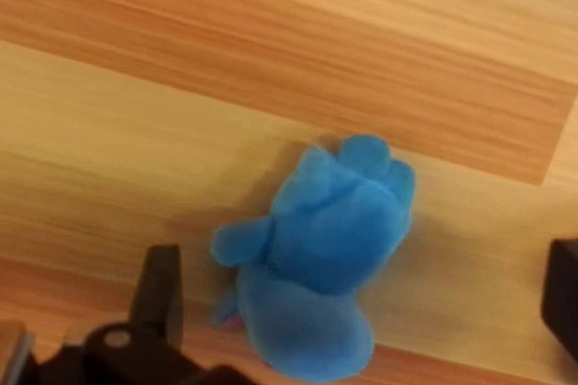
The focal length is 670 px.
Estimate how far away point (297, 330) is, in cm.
17.4
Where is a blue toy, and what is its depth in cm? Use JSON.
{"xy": [307, 252], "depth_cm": 18.0}
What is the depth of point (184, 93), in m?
0.19
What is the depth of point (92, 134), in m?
0.19
